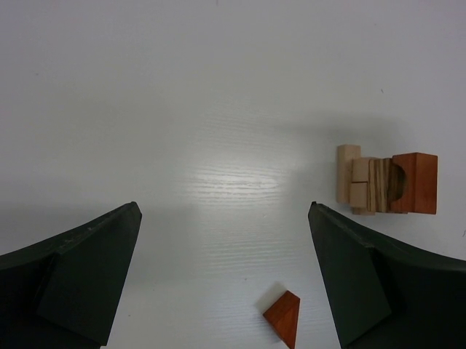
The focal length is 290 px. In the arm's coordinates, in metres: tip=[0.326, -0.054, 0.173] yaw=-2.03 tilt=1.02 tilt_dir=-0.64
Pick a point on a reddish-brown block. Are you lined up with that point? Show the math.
Reddish-brown block: pixel (282, 315)
Where the gripper would land if lowered vertically: (183, 210)
Gap right in the picture ≈ 0.105 m
Gap up in the picture ≈ -0.114 m
Picture right, in the arm's axes = (cos(yaw), sin(yaw)) = (cos(-2.03), sin(-2.03)) = (-0.443, -0.896)
Picture up, in the arm's axes = (-sin(yaw), cos(yaw)) = (0.896, -0.443)
Move = gap right × picture right + gap up × picture up = 0.105 × (-0.443, -0.896) + (-0.114) × (0.896, -0.443) = (-0.149, -0.044) m
Target = tip + move = (0.326, -0.054) + (-0.149, -0.044) = (0.177, -0.098) m
Distance to move = √((-0.149)² + (-0.044)²) = 0.155 m
Lined up (within 0.02 m)? 0.155 ≥ 0.02, so no
